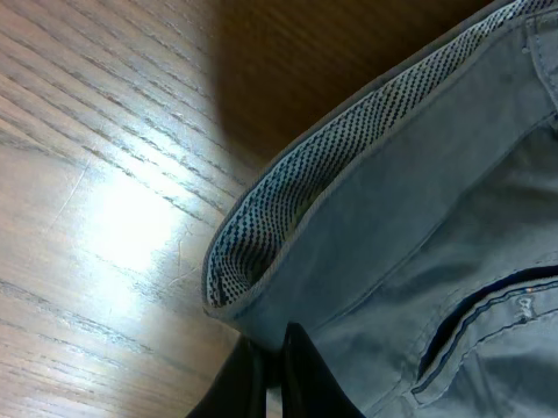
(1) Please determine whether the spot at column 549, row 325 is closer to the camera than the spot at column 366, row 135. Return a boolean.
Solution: false
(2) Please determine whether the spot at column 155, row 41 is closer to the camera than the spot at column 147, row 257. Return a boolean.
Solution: true
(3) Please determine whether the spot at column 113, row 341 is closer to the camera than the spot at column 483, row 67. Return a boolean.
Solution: false
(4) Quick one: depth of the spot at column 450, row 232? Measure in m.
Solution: 0.167 metres
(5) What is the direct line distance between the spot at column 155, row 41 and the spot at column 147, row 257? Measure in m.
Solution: 0.085 metres
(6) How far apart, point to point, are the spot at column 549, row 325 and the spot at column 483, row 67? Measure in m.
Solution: 0.149 metres
